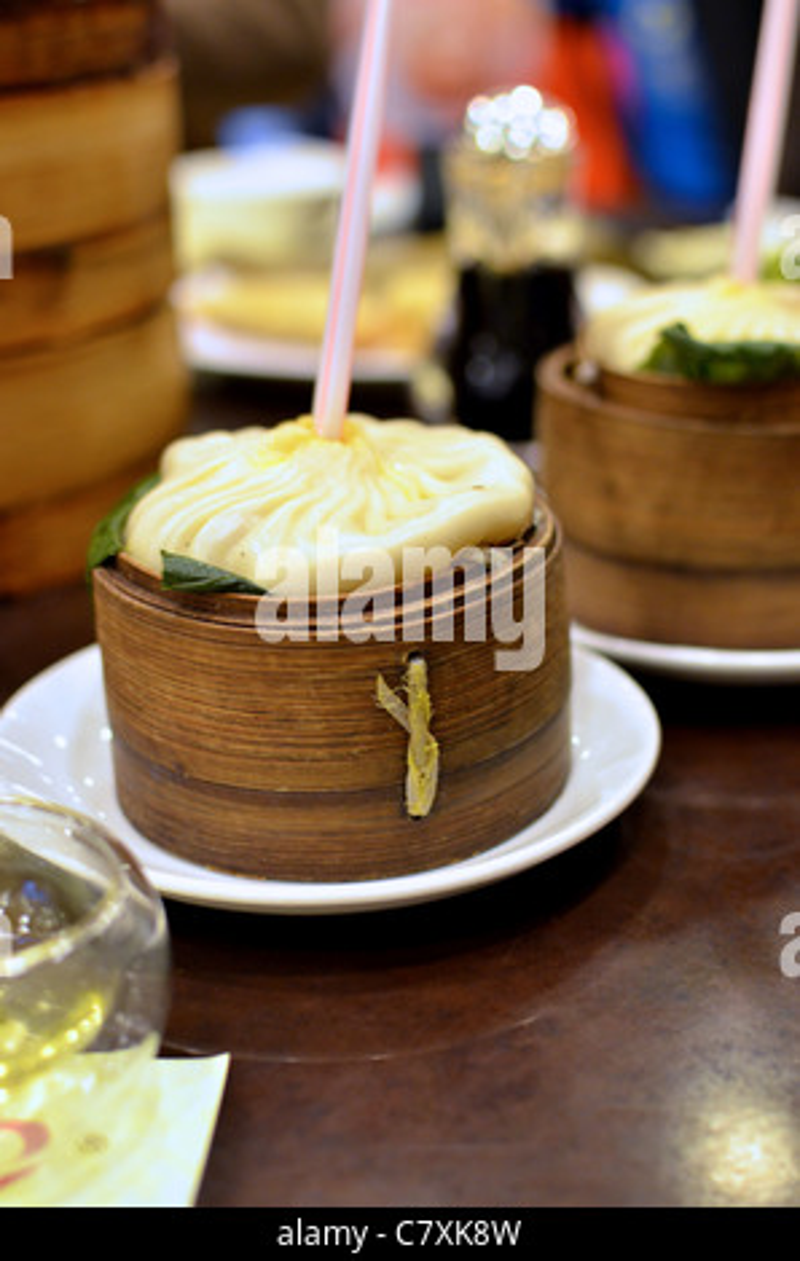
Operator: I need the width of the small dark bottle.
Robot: 4.8 cm
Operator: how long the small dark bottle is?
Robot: 13.5 cm
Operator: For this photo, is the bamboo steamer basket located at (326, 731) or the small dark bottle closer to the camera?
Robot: the bamboo steamer basket
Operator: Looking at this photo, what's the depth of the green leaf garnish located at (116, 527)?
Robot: 59.2 cm
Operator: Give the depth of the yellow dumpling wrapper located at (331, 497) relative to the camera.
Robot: 57.4 cm
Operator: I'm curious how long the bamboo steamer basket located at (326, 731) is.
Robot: 11.3 cm
